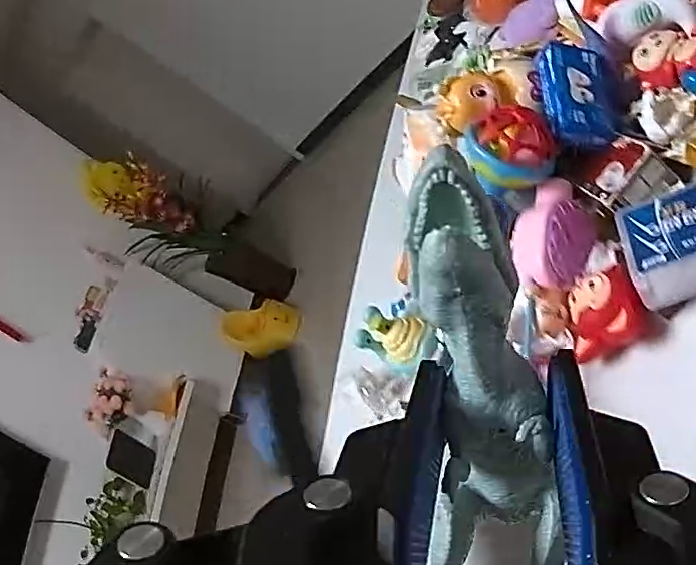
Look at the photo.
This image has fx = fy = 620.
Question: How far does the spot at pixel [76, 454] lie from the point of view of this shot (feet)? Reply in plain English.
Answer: 8.4 ft from the camera.

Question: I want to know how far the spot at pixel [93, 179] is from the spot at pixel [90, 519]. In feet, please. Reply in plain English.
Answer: approx 5.5 ft

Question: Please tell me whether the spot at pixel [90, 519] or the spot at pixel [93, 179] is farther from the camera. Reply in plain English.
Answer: That would be the spot at pixel [93, 179].

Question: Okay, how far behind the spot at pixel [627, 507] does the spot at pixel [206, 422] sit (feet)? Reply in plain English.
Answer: About 9.4 ft.

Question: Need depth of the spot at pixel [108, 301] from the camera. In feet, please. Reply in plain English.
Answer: It's roughly 9.7 ft from the lens.

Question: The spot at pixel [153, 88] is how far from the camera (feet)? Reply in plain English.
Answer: 13.8 ft from the camera.

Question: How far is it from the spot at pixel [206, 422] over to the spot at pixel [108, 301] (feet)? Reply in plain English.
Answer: Somewhere around 2.5 ft.

